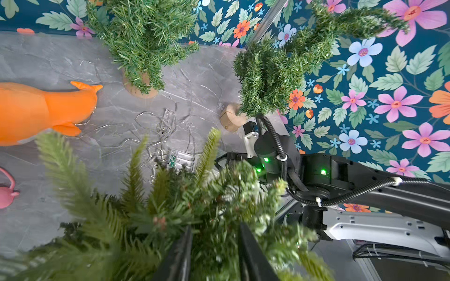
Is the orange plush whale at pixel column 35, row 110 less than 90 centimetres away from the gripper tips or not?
Yes
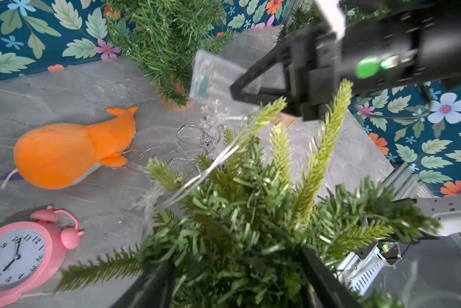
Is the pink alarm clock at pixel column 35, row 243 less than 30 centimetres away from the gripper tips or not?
No
